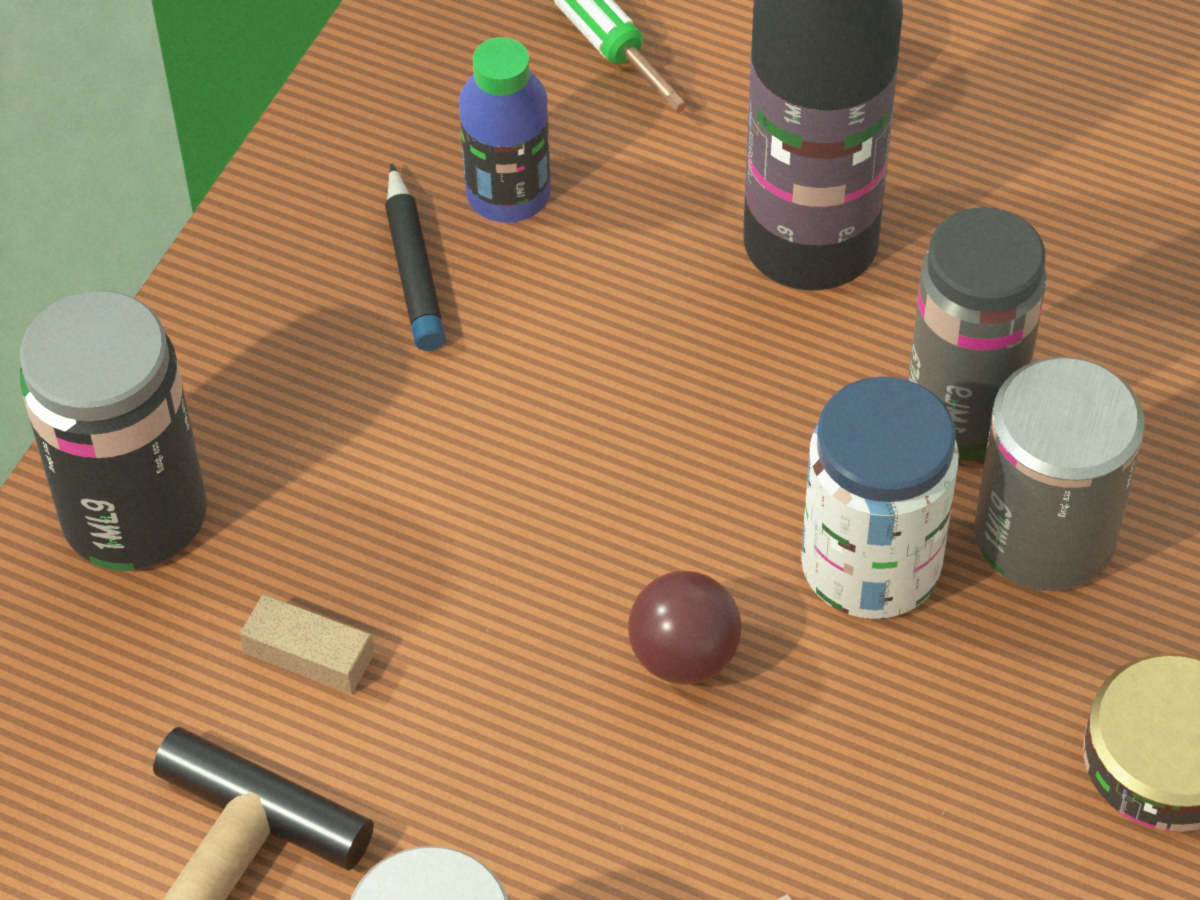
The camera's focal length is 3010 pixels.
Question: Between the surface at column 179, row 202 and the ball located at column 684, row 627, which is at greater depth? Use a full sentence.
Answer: Between the surface at column 179, row 202 and the ball located at column 684, row 627, the more distant from the lens is the surface at column 179, row 202.

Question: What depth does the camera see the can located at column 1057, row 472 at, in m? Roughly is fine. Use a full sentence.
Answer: Seen from the camera, the can located at column 1057, row 472 lies at a depth of 1.5 metres.

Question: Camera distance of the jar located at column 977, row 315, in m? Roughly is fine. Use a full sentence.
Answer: The jar located at column 977, row 315 has a depth from the camera of 1.5 metres.

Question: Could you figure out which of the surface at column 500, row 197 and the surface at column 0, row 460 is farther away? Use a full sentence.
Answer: Of the two, the surface at column 500, row 197 and the surface at column 0, row 460, the farther is the surface at column 0, row 460.

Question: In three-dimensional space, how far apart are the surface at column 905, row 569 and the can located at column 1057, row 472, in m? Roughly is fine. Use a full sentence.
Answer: From the surface at column 905, row 569 to the can located at column 1057, row 472 it is 0.1 metres.

